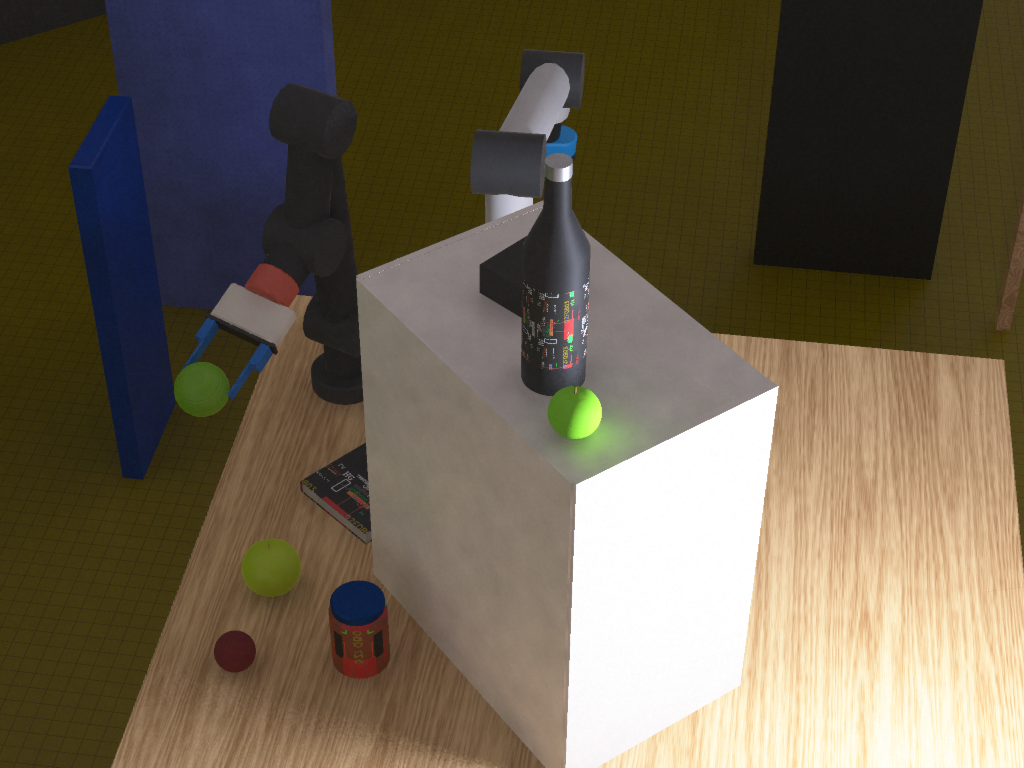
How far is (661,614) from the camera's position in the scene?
2324mm

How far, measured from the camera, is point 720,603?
7.855 feet

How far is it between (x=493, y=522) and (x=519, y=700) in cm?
28.0

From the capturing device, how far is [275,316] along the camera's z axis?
8.771 feet

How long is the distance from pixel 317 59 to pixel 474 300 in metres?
1.944

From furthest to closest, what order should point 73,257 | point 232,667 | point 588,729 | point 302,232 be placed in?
point 73,257, point 302,232, point 232,667, point 588,729

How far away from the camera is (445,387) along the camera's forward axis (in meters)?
2.253

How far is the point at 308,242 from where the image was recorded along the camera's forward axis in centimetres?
269.1

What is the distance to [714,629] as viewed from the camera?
242.1 centimetres

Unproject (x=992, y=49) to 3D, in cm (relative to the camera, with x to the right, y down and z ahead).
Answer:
(143.8, -100.1, 562.3)

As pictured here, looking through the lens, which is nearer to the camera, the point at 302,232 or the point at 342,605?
the point at 342,605

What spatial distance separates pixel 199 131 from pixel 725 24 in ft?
6.709

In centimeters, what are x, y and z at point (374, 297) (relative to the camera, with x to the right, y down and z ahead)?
(-17.0, -10.7, 232.8)

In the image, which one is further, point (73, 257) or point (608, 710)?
point (73, 257)

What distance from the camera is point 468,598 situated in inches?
96.03

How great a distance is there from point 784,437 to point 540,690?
753 mm

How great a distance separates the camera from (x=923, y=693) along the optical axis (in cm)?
253.5
